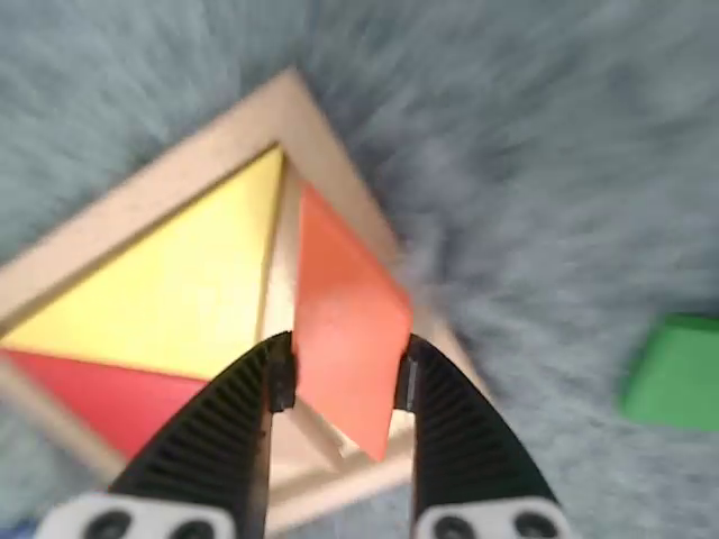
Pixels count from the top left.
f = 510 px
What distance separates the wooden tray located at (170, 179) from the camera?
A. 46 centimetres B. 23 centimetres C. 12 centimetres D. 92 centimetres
C. 12 centimetres
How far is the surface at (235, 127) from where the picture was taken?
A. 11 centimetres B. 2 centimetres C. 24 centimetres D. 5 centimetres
A. 11 centimetres
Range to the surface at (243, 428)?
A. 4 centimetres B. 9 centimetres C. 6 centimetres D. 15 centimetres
B. 9 centimetres
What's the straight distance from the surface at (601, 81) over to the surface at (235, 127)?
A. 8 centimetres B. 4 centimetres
A. 8 centimetres
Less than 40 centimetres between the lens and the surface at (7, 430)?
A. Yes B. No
A. Yes
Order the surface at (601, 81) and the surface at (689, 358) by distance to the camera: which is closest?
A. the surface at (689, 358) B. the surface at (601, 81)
B. the surface at (601, 81)
